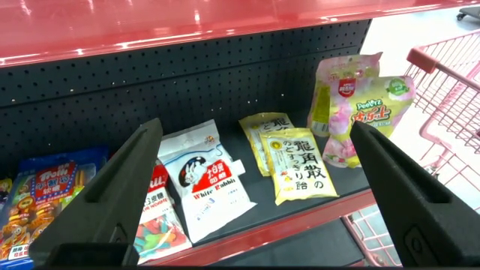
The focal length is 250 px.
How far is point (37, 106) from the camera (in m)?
0.472
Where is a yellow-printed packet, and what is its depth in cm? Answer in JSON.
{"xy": [302, 181], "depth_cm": 51.7}
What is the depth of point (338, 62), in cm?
52.5
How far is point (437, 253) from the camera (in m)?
0.070
